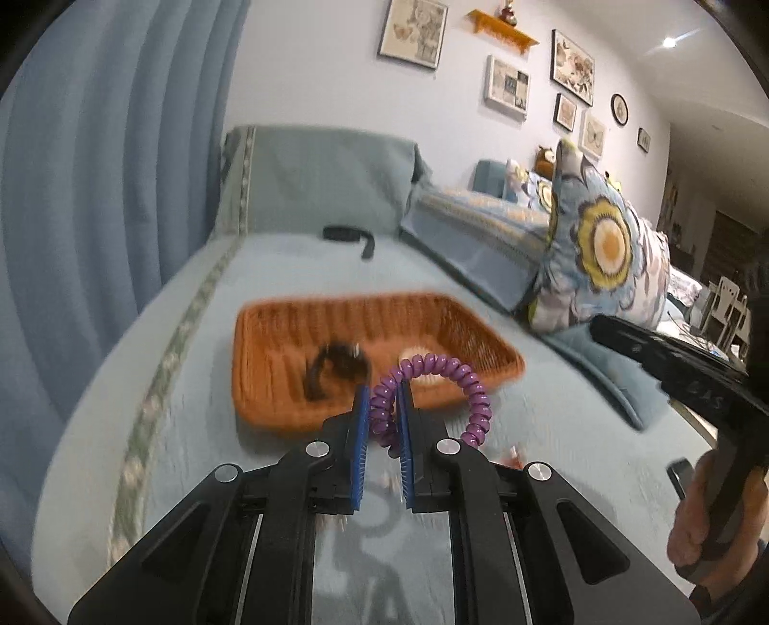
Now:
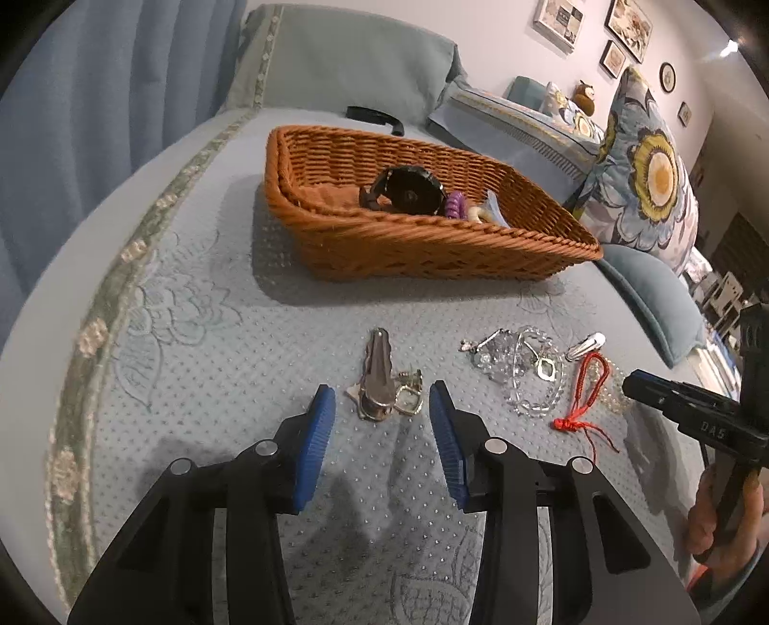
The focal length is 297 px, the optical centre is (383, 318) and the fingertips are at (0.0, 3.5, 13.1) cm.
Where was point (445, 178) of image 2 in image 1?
[388, 326]
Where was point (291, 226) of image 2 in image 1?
[246, 419]
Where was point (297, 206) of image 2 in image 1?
[249, 404]
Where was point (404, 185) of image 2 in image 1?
[335, 359]
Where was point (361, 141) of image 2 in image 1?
[311, 311]
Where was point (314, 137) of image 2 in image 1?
[273, 313]
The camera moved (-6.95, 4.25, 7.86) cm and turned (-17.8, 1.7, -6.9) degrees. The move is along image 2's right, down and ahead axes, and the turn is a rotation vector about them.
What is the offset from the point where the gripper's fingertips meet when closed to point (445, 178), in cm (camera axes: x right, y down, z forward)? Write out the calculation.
In image 1: (388, 326)
Lens distortion: too large to triangulate
Depth by eye ≈ 30.3 cm
Right of the camera ≈ 7.0 cm
Down from the camera ≈ -15.7 cm
Offset = (right, down, depth) − fingertips = (7.0, -15.7, 30.3) − (0.0, 3.5, 13.1) = (7.0, -19.2, 17.2) cm
Is that point where the fingertips would close? no
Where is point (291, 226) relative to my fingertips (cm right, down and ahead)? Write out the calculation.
In image 1: (246, 419)
Lens distortion: too large to triangulate
Depth by eye ≈ 12.4 cm
Right of the camera ≈ -4.1 cm
Down from the camera ≈ -4.1 cm
Offset = (right, down, depth) − fingertips = (-4.1, -4.1, 12.4) − (0.0, 3.5, 13.1) = (-4.1, -7.6, -0.7) cm
Is that point where the fingertips would close? no
